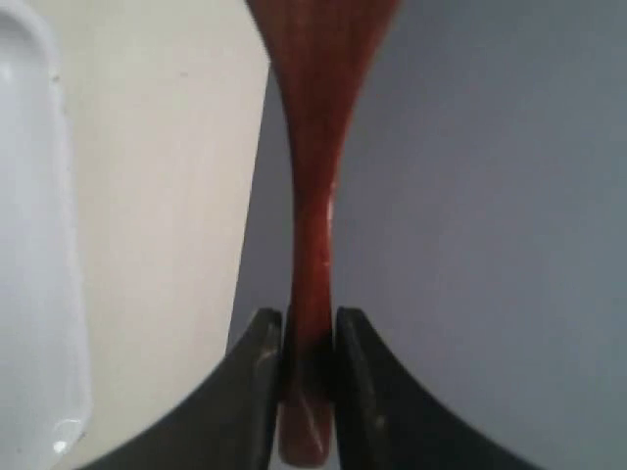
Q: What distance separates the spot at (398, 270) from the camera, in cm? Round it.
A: Around 46 centimeters.
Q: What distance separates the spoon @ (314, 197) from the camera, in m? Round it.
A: Around 0.09 meters.
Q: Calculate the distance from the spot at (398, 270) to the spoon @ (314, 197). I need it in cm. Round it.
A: Around 38 centimeters.
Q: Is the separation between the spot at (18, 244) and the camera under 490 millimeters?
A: Yes.
